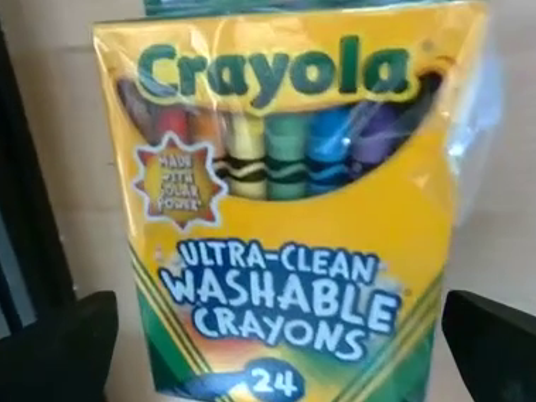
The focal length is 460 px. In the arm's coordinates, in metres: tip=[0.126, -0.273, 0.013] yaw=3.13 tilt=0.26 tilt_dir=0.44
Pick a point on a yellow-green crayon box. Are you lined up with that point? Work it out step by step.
Yellow-green crayon box: pixel (290, 234)
Going straight down, the gripper lands at: (272, 314)
Error right in the image ≈ 0.004 m
Error up in the image ≈ 0.023 m
Image right, in the arm's axes = (cos(yaw), sin(yaw)) = (cos(3.13), sin(3.13)) = (-1.000, 0.012)
Image up, in the arm's axes = (-sin(yaw), cos(yaw)) = (-0.012, -1.000)
Move = error right × image right + error up × image up = 0.004 × (-1.000, 0.012) + 0.023 × (-0.012, -1.000) = (-0.004, -0.023) m
Target = tip + move = (0.126, -0.273) + (-0.004, -0.023) = (0.122, -0.296) m
Distance to move = √((-0.004)² + (-0.023)²) = 0.023 m
Lined up (within 0.02 m)? 0.023 ≥ 0.02, so no
